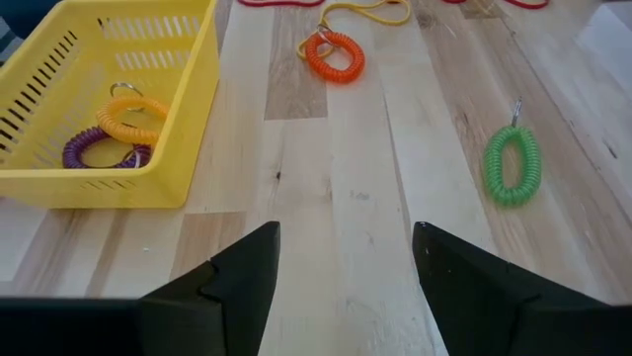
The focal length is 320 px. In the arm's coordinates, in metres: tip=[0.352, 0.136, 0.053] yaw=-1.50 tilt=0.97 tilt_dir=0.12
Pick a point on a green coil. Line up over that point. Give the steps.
Green coil: at (512, 197)
Where the gripper would land: (344, 290)
Gap right in the picture ≈ 0.100 m
Gap up in the picture ≈ 0.051 m
Picture right, in the arm's axes = (cos(yaw), sin(yaw)) = (cos(-1.50), sin(-1.50)) = (0.071, -0.997)
Picture up, in the arm's axes = (-sin(yaw), cos(yaw)) = (0.997, 0.071)
Move = gap right * picture right + gap up * picture up = 0.100 * (0.071, -0.997) + 0.051 * (0.997, 0.071) = (0.058, -0.096) m
Target = tip + move = (0.352, 0.136) + (0.058, -0.096) = (0.410, 0.040) m
Distance to move = sqrt(0.058^2 + (-0.096)^2) = 0.112 m
Lined up before the move (within 0.02 m)? 0.112 >= 0.02, so no
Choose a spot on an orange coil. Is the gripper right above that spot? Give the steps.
Orange coil: at (346, 75)
Where the gripper would land: (344, 290)
Gap right in the picture ≈ 0.008 m
Gap up in the picture ≈ 0.160 m
Picture right, in the arm's axes = (cos(yaw), sin(yaw)) = (cos(-1.50), sin(-1.50)) = (0.071, -0.997)
Picture up, in the arm's axes = (-sin(yaw), cos(yaw)) = (0.997, 0.071)
Move = gap right * picture right + gap up * picture up = 0.008 * (0.071, -0.997) + 0.160 * (0.997, 0.071) = (0.160, 0.003) m
Target = tip + move = (0.352, 0.136) + (0.160, 0.003) = (0.512, 0.139) m
Distance to move = sqrt(0.160^2 + 0.003^2) = 0.160 m
Lined up (within 0.02 m)? 0.160 >= 0.02, so no
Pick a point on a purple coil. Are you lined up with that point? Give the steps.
Purple coil: at (93, 134)
Where the gripper would land: (344, 290)
Gap right in the picture ≈ -0.164 m
Gap up in the picture ≈ 0.098 m
Picture right, in the arm's axes = (cos(yaw), sin(yaw)) = (cos(-1.50), sin(-1.50)) = (0.071, -0.997)
Picture up, in the arm's axes = (-sin(yaw), cos(yaw)) = (0.997, 0.071)
Move = gap right * picture right + gap up * picture up = -0.164 * (0.071, -0.997) + 0.098 * (0.997, 0.071) = (0.086, 0.170) m
Target = tip + move = (0.352, 0.136) + (0.086, 0.170) = (0.438, 0.306) m
Distance to move = sqrt(0.086^2 + 0.170^2) = 0.191 m
Lined up (within 0.02 m)? 0.191 >= 0.02, so no
